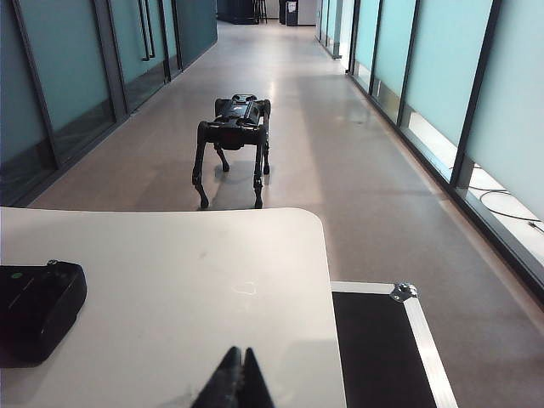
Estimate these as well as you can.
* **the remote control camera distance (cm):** 37
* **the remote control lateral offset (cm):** 22 to the left
